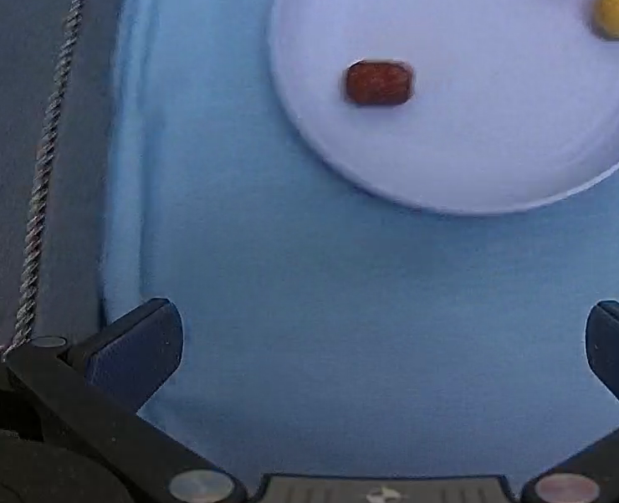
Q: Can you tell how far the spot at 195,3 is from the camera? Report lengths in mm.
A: 330
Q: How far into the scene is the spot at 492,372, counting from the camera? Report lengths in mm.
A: 254
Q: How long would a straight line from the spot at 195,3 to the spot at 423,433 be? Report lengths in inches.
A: 10.1
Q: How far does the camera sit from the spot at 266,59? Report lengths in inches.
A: 12.3
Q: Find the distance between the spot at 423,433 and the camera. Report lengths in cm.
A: 25.7
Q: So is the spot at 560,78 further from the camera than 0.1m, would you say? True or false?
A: True.
